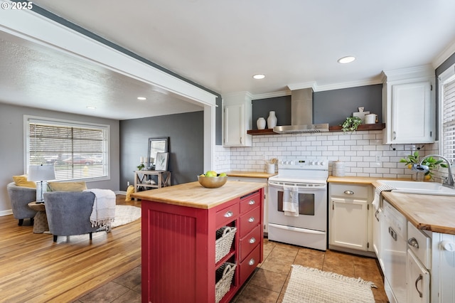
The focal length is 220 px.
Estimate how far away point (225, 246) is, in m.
1.661
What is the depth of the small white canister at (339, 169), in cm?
312.4
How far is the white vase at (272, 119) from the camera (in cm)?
361.3
